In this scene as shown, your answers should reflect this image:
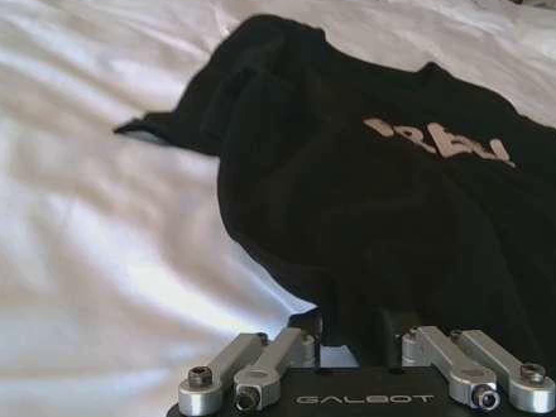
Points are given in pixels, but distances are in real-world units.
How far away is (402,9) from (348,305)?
129.1cm

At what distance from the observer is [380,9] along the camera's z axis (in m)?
1.214

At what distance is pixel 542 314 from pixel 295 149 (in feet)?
0.609

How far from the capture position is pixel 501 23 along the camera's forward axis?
1.304 meters

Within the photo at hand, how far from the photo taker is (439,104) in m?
0.567

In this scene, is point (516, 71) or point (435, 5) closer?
point (516, 71)

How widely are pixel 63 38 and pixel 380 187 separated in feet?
1.268

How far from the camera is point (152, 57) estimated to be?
1.739 feet

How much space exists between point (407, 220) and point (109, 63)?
0.344 metres

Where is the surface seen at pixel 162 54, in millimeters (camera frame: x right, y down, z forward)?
(-122, -163, 541)

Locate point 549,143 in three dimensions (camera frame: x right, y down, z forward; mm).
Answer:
(286, -69, 502)

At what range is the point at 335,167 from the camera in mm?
332

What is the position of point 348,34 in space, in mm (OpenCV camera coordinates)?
(122, -302, 858)

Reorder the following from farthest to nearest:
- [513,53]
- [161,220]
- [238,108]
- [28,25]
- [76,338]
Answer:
[513,53] > [28,25] > [238,108] > [161,220] > [76,338]

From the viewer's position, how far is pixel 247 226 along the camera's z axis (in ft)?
0.895

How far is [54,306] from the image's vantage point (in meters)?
0.225

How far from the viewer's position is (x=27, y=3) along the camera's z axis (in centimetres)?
62.5

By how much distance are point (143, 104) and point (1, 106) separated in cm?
10.9

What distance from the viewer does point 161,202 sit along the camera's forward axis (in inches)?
11.51

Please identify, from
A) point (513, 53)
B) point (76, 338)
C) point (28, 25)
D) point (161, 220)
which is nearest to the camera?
point (76, 338)

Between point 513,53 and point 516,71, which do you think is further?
point 513,53

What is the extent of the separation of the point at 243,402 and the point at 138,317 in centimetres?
11.7

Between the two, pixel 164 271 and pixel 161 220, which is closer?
pixel 164 271
